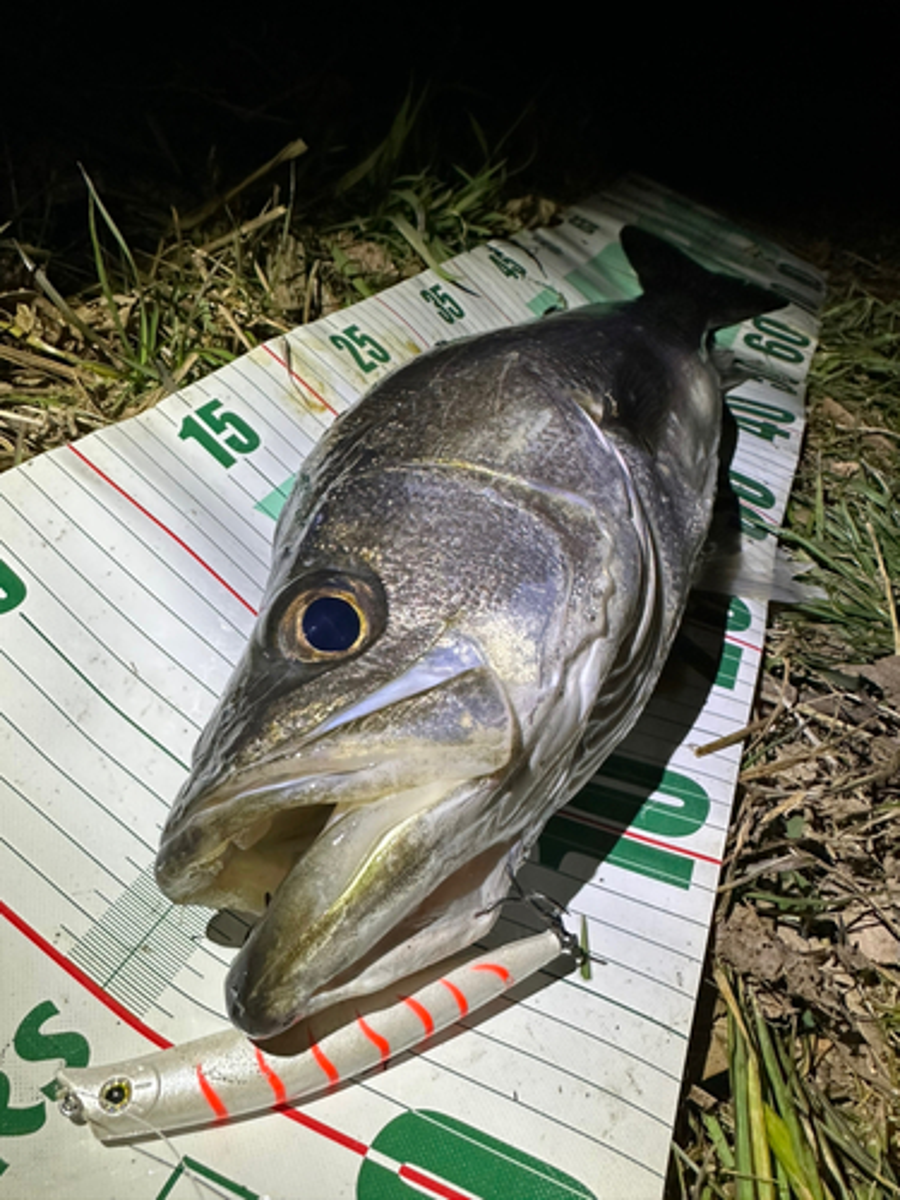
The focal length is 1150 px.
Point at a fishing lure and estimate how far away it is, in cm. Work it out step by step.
Location: (301, 1076)
Endpoints: (70, 1119), (579, 956)
Span in pixels = sqrt((579 - 70)^2 + (1119 - 956)^2) = 534 px
Actual span ≈ 12.5 cm
Distance from the camera = focal length * actual span / span in pixels = 1150 * 12.5 / 534 = 26.9 cm
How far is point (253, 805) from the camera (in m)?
0.243
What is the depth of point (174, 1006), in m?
0.292
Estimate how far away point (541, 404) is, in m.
0.316
